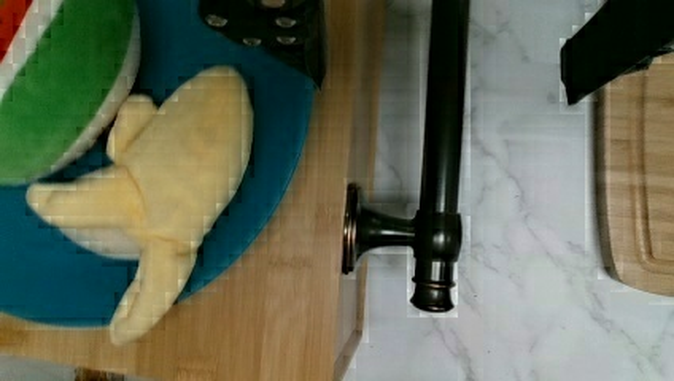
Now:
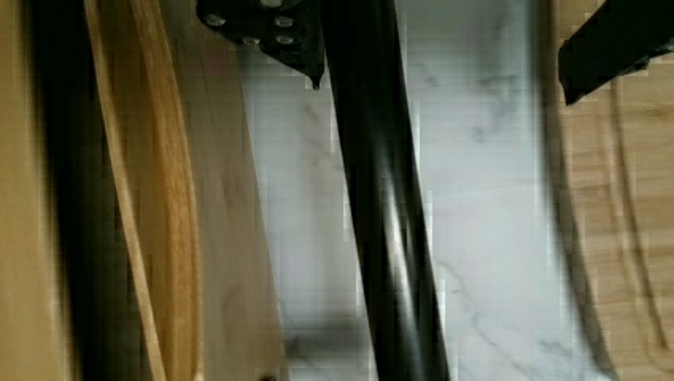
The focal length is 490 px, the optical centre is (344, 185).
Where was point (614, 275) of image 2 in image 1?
[624, 199]
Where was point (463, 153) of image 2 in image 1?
[539, 109]
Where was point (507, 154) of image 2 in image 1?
[568, 115]
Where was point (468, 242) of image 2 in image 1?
[531, 167]
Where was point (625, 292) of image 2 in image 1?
[630, 212]
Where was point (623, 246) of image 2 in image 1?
[634, 183]
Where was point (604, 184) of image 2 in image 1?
[627, 140]
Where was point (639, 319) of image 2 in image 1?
[636, 232]
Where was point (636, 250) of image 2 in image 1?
[642, 186]
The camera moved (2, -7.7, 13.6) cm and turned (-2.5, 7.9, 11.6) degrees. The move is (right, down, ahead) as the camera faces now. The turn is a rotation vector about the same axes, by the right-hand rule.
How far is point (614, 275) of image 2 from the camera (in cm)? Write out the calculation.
In image 1: (624, 199)
Lens distortion: small
With the camera's turn undone = (624, 199) rotated by (2.5, -7.9, -11.6) degrees = (537, 131)
Parallax in y = 131 - 275 = -144 px
Pixels from centre = 131 - 185 = -54 px
Depth = (focal length * move down - pixels from centre * move ahead) / parallax = (490 * (-7.7) - (-54) * 13.6) / (-144) = (-3773 - (-734.4)) / (-144) = -3038.6 / (-144) = 21.1 cm
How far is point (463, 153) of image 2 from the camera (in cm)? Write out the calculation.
In image 1: (539, 109)
Lens distortion: small
With the camera's turn undone = (539, 109) rotated by (2.5, -7.9, -11.6) degrees = (446, 61)
Parallax in y = 61 - 153 = -92 px
Pixels from centre = 61 - 185 = -124 px
Depth = (focal length * move down - pixels from centre * move ahead) / parallax = (490 * (-7.7) - (-124) * 13.6) / (-92) = (-3773 - (-1686.4)) / (-92) = -2086.6 / (-92) = 22.7 cm
